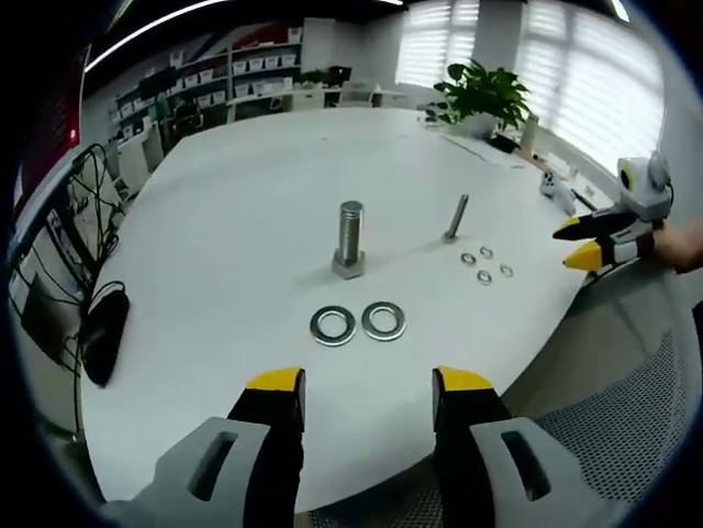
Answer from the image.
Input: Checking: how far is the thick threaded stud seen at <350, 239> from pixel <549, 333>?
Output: About 23.0 cm.
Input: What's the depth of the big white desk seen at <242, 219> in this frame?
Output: About 26.9 cm.
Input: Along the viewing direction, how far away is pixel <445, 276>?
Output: About 22.9 cm.
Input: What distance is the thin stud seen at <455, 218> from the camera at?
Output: About 24.9 cm.
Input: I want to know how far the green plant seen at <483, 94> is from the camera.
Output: About 65.2 cm.
